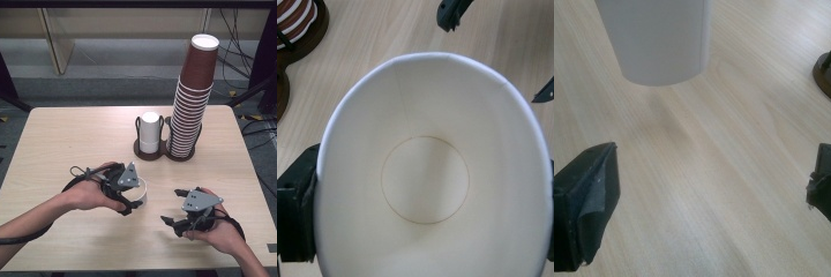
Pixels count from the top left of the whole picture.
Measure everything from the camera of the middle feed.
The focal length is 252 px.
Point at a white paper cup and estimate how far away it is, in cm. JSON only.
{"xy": [435, 173], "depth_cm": 11.5}
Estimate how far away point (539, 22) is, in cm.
23.2
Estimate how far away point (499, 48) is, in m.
0.231
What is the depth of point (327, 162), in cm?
7.8
